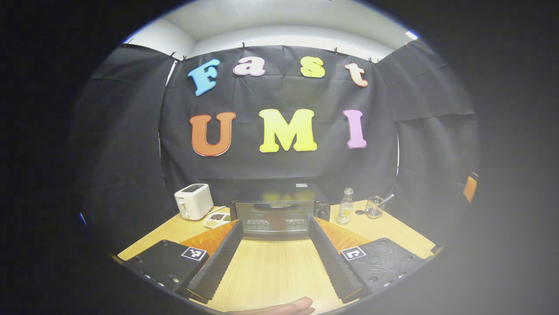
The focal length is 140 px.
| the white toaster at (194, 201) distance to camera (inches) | 22 |
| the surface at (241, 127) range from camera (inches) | 32 |
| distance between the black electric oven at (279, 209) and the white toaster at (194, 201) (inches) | 17 |
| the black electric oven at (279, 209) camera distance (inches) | 17 |
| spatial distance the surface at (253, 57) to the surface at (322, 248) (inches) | 48 |
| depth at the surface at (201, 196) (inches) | 24 |
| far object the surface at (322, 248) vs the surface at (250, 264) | surface at (250, 264) |
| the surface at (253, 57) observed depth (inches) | 31 |
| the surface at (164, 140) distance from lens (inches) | 29 |
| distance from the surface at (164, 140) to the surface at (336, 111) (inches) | 48 |
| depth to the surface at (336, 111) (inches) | 32 |
